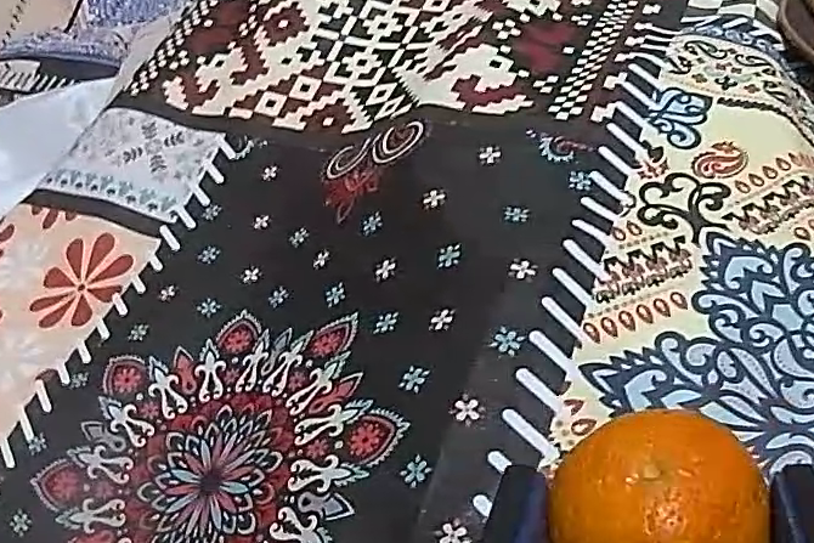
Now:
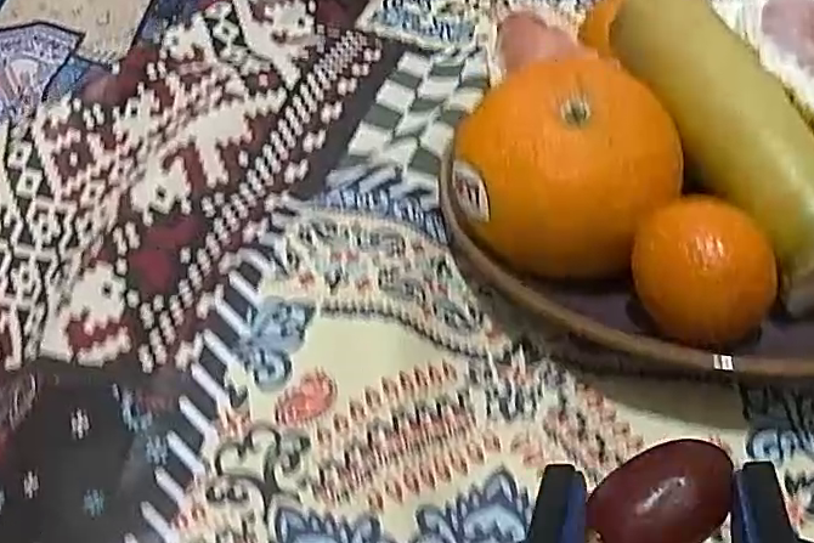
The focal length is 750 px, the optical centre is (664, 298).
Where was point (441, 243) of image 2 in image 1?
[792, 78]
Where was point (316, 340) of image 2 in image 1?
[718, 121]
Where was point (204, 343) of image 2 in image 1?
[616, 108]
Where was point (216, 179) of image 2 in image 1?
[581, 2]
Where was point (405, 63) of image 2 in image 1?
out of view
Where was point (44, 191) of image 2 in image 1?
out of view
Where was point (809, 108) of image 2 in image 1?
out of view
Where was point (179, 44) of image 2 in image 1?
out of view
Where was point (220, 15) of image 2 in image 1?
out of view
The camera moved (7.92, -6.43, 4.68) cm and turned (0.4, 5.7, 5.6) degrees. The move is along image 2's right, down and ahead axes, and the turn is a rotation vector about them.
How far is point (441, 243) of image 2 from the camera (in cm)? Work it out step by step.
Match in image 1: (792, 78)
Lens distortion: too large to triangulate
Depth by eye ≈ 21.5 cm
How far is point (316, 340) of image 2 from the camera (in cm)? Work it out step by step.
Match in image 1: (718, 121)
Lens distortion: too large to triangulate
Depth by eye ≈ 17.9 cm
